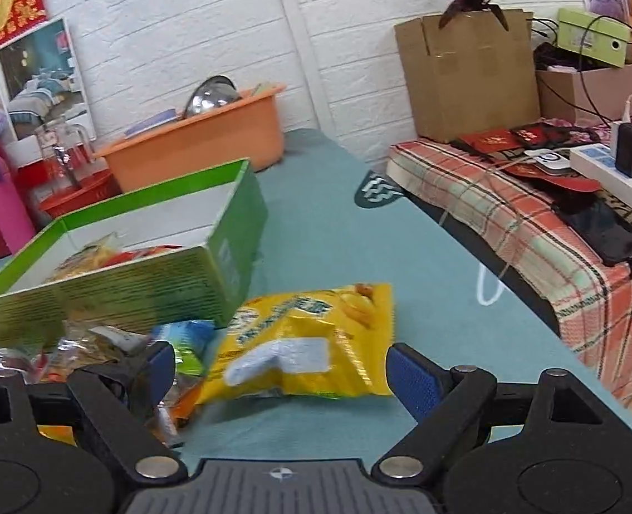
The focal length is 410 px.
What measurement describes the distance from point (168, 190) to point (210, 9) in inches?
19.21

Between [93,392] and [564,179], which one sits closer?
[93,392]

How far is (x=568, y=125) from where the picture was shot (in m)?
0.678

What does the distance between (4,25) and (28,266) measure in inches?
25.15

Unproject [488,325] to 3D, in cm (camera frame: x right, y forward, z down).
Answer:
(10.2, 22.8, 4.0)

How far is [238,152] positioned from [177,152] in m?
0.091

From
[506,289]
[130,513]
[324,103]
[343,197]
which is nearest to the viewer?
[130,513]

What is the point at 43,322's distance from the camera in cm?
30.1

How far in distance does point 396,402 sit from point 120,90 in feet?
2.675

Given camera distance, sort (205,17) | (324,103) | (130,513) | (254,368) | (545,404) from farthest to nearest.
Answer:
(324,103) → (205,17) → (254,368) → (545,404) → (130,513)

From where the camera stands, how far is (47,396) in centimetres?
7.3

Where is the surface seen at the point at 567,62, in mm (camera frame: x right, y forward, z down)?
(545, 693, -404)

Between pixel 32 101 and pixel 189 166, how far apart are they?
457 millimetres

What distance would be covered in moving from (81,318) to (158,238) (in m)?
0.205

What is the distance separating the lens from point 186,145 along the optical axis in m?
0.574

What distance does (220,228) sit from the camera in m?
0.300

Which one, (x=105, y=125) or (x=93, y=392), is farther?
(x=105, y=125)

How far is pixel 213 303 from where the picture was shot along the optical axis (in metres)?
0.287

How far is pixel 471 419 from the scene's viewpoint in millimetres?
72

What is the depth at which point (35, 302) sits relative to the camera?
0.290m

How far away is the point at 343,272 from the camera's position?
32.2 cm

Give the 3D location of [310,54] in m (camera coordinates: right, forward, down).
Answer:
(-0.006, 0.785, -0.416)

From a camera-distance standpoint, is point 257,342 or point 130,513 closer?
point 130,513
